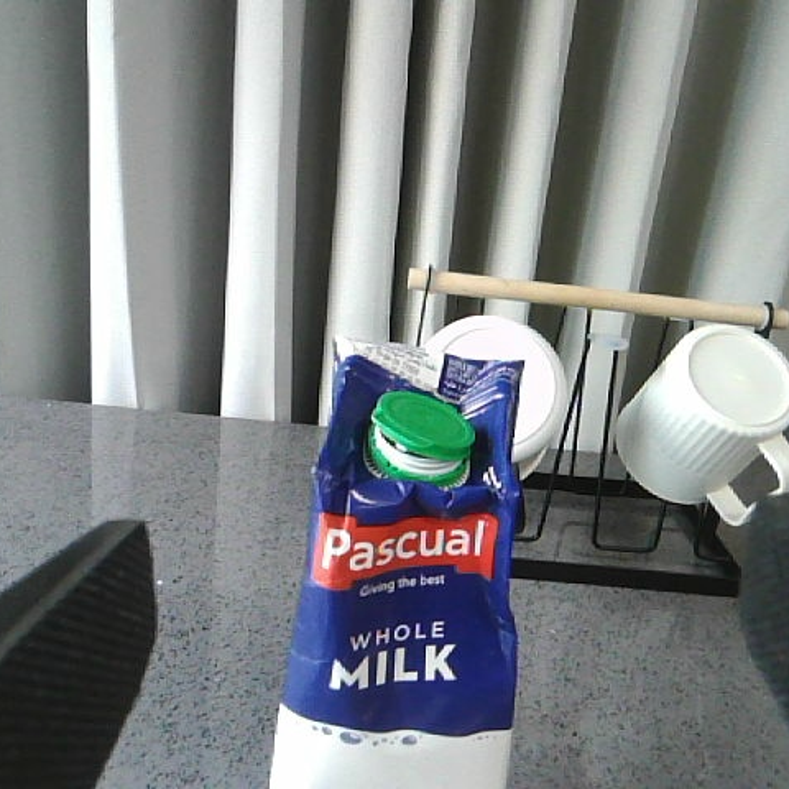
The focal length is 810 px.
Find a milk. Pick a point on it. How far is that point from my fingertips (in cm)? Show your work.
Where the fingertips would meet: pixel (459, 592), depth ≈ 11.6 cm
Milk: pixel (415, 610), depth ≈ 22.7 cm
Forward = object depth - fingertip depth = 22.7 - 11.6 = 11.1 cm
Right of the fingertips ≈ -1.3 cm
Down from the fingertips ≈ 3.7 cm
Total distance = √(forward² + right² + down²) = √(11.1² + (-1.3)² + 3.7²) = 11.8 cm
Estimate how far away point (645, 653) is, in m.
0.452
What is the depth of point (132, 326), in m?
0.652
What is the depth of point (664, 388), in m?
0.472
